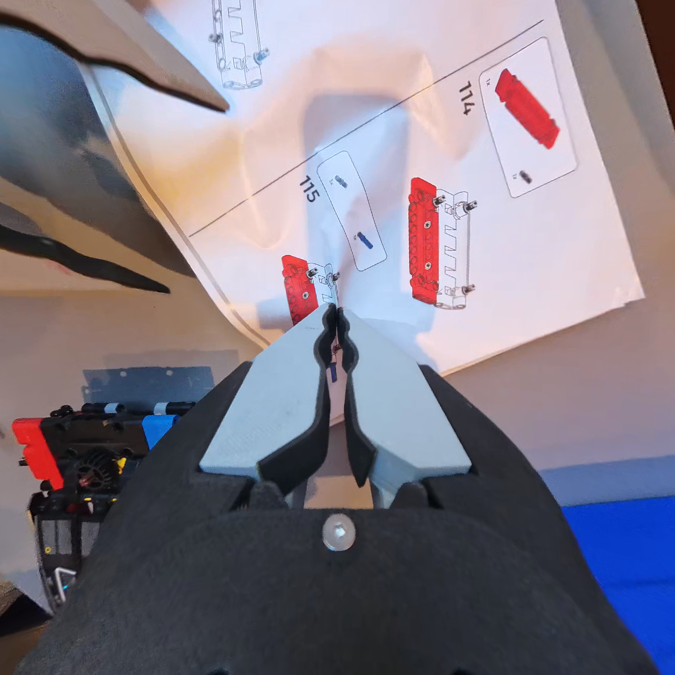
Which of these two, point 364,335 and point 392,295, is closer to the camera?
point 364,335

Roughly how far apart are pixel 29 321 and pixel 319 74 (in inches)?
8.92

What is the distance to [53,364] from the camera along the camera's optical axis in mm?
191

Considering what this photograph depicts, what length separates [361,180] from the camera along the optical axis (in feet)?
0.467

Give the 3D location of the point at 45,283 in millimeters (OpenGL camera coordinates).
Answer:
(-105, 20, -102)

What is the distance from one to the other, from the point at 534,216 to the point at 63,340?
288 mm

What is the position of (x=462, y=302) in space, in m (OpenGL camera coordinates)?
(0.070, 0.020, -0.157)

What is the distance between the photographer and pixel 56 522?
0.491 ft

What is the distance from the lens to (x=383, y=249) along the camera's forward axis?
152mm

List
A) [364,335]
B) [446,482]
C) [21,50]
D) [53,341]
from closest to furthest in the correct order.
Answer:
[446,482], [364,335], [21,50], [53,341]

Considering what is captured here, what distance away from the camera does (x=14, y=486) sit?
0.746 feet

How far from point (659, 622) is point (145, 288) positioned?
27.6cm

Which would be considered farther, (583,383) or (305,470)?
(583,383)

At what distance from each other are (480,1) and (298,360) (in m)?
0.166

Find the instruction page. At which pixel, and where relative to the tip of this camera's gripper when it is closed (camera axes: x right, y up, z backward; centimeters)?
(365, 109), offset (1.4, 9.3, 2.0)

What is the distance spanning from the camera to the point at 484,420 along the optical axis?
0.076 meters

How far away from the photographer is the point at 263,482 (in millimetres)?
61

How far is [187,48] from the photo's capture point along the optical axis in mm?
129
